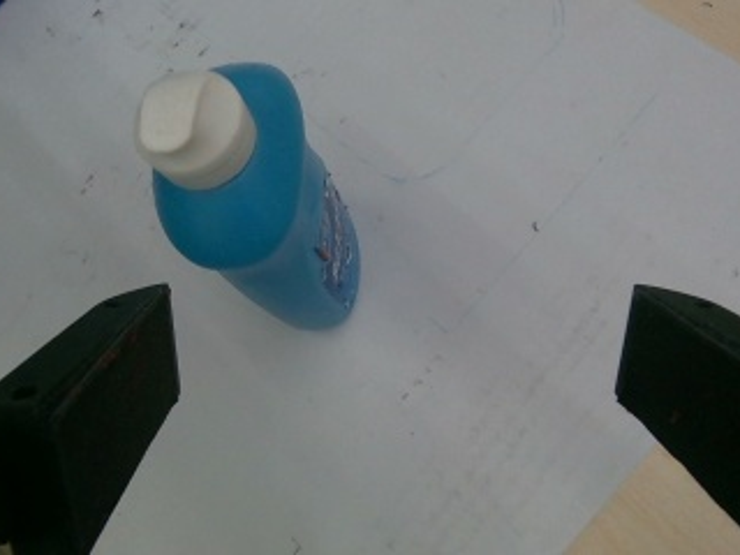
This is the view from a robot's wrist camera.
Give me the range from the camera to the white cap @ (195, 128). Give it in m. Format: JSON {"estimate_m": 0.136}
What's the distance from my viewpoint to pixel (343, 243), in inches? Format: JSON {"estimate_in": 10.2}
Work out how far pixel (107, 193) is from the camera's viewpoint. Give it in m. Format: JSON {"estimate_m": 0.351}
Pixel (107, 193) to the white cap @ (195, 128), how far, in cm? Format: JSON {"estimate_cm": 25.7}
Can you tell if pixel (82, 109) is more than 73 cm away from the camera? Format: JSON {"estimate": false}
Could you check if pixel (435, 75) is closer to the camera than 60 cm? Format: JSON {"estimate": true}
